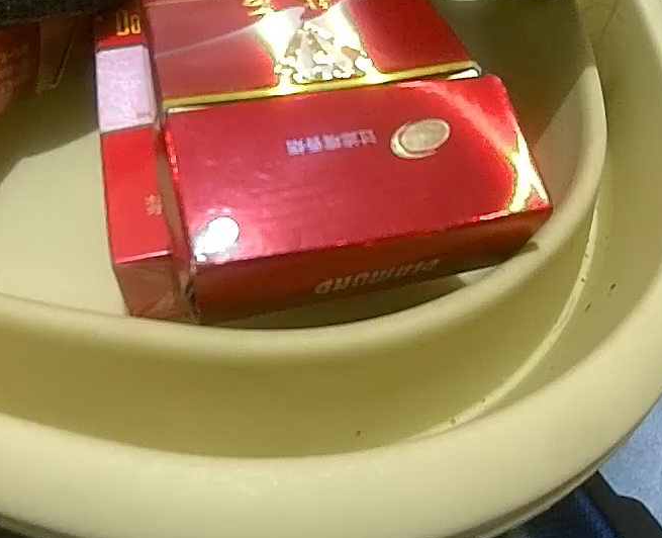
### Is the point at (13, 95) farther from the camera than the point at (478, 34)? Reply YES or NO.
NO

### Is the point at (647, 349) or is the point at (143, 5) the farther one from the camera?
The point at (143, 5)

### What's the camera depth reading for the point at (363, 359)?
About 0.088 m

